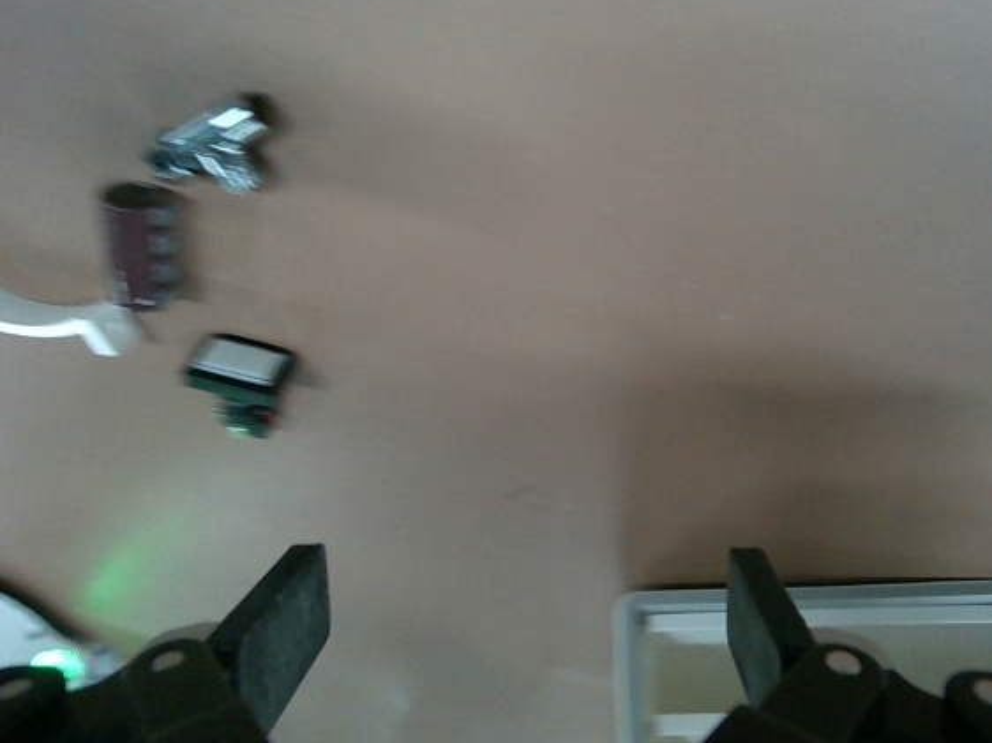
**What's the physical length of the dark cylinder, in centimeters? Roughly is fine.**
I'd guess 6 cm.

